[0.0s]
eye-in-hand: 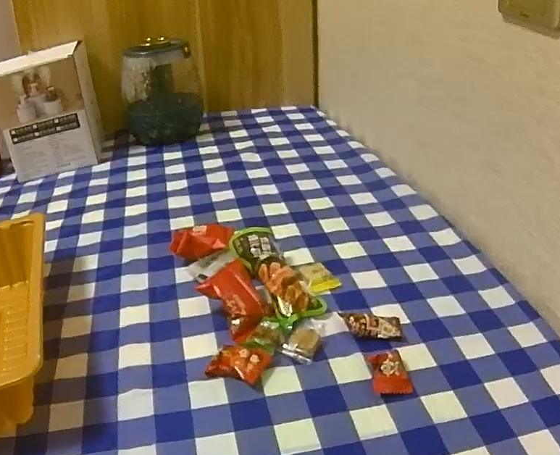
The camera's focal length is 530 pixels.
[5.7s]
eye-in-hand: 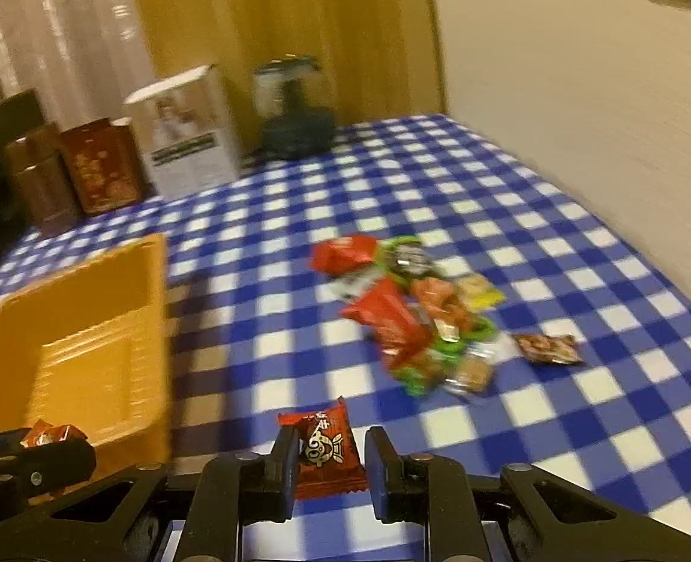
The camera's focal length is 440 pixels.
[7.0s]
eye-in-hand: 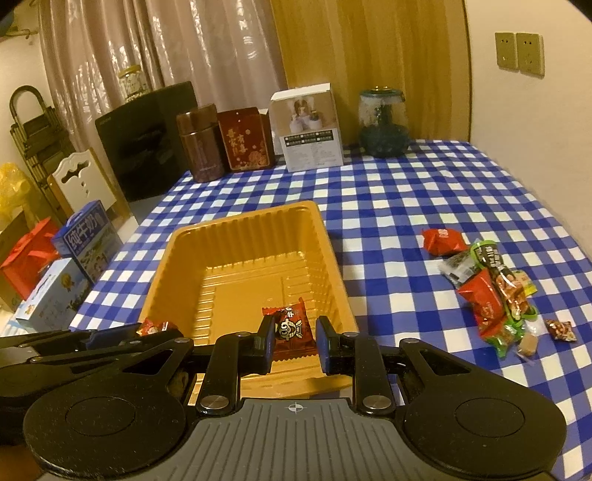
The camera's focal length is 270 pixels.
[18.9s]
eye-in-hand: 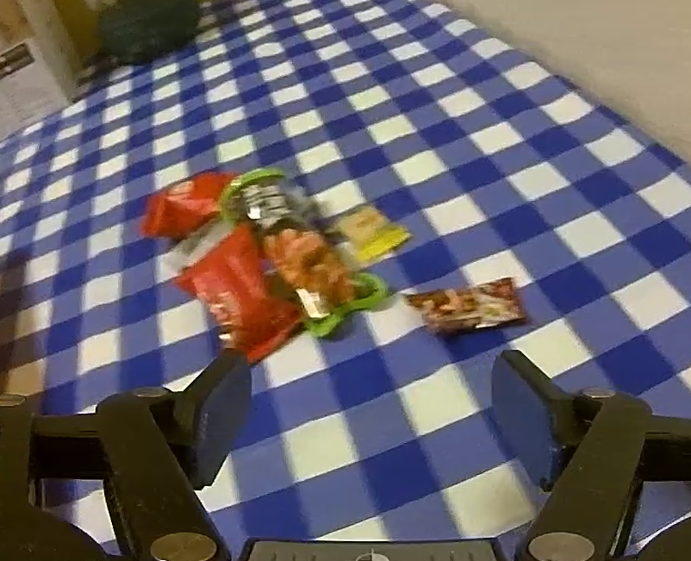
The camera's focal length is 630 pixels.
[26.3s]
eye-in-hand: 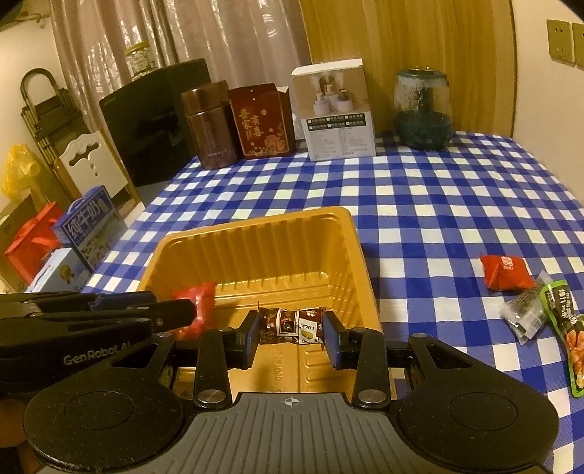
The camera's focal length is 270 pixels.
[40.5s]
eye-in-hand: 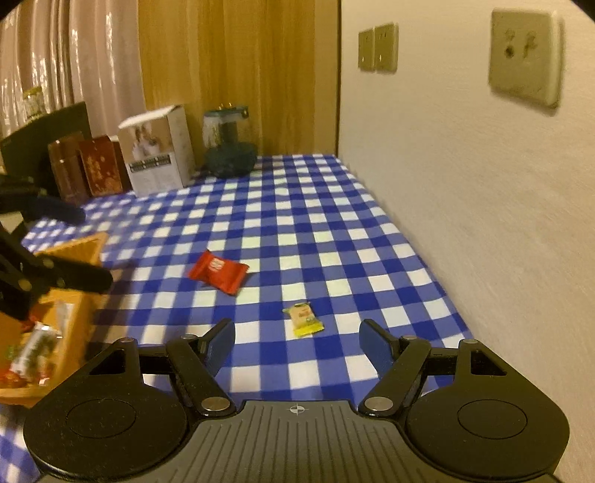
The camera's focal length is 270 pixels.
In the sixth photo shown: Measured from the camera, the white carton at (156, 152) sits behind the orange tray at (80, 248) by 20.0 cm.
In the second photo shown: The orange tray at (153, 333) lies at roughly 28.9 cm from the camera.
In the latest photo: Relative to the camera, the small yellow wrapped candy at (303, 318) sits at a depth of 28.6 cm.
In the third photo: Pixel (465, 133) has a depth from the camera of 63.7 cm.
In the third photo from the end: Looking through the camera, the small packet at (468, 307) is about 29.3 cm away.
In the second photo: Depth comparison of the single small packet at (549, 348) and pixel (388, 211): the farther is pixel (388, 211).
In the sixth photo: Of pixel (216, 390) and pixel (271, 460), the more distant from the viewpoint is pixel (216, 390).
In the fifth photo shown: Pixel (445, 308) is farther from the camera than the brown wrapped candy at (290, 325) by 9.7 cm.
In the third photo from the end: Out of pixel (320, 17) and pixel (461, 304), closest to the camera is pixel (461, 304).
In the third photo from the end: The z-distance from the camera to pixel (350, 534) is 24.1 cm.
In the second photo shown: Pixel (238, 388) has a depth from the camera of 32.0 cm.
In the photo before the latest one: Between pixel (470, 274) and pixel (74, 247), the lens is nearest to pixel (470, 274).
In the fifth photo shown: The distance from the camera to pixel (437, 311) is 22.9 cm.
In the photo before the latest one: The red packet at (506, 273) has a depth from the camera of 21.0 cm.
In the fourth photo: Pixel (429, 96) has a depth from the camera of 46.6 cm.
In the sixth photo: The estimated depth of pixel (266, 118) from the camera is 65.8 cm.
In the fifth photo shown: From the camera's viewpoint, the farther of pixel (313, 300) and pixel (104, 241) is pixel (104, 241).
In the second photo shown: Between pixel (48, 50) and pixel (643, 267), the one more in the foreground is pixel (643, 267).
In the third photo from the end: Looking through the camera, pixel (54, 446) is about 8.5 cm away.
